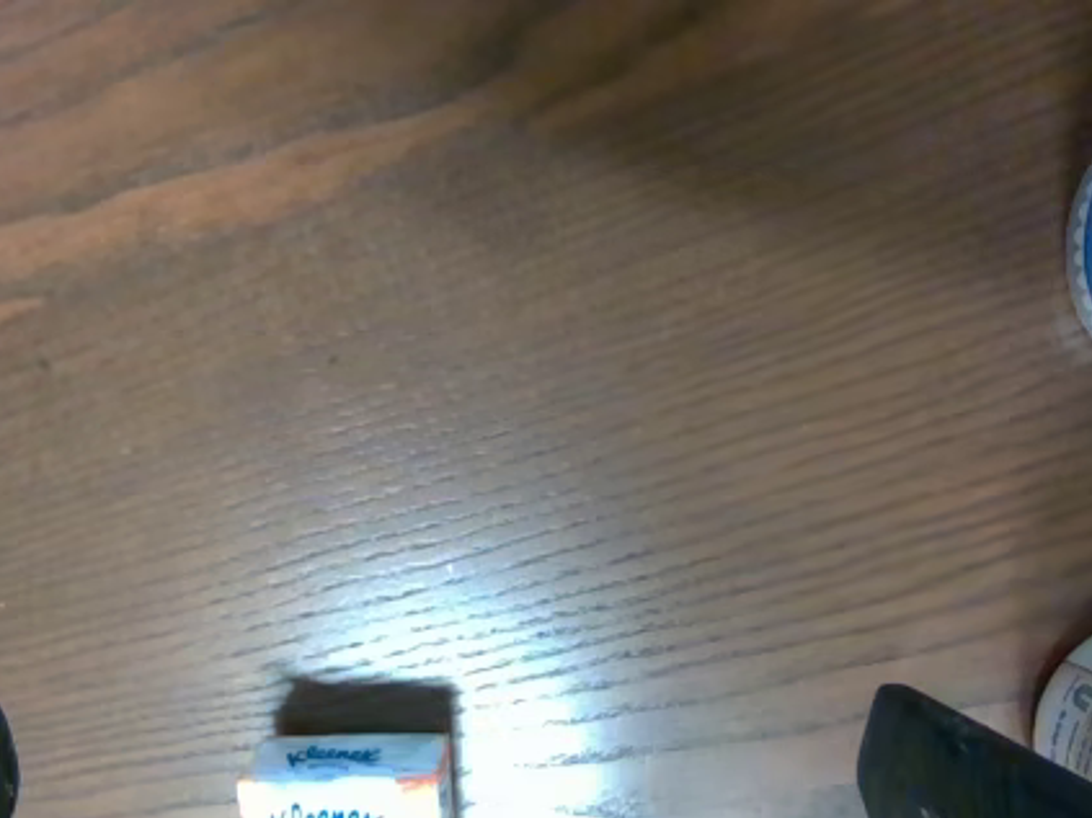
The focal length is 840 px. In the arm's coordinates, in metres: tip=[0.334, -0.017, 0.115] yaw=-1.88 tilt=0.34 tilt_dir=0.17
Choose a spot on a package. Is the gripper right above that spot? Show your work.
Package: pixel (342, 796)
Where the gripper would land: (503, 534)
Gap right in the picture ≈ -0.037 m
Gap up in the picture ≈ -0.063 m
Picture right, in the arm's axes = (cos(yaw), sin(yaw)) = (cos(-1.88), sin(-1.88)) = (-0.304, -0.953)
Picture up, in the arm's axes = (-sin(yaw), cos(yaw)) = (0.953, -0.304)
Move = gap right · picture right + gap up · picture up = -0.037 · (-0.304, -0.953) + (-0.063) · (0.953, -0.304) = (-0.049, 0.054) m
Goal = tip + move = (0.334, -0.017) + (-0.049, 0.054) = (0.285, 0.037) m
Length of the move = √((-0.049)² + 0.054²) = 0.073 m
Lined up (within 0.02 m)? 0.073 ≥ 0.02, so no
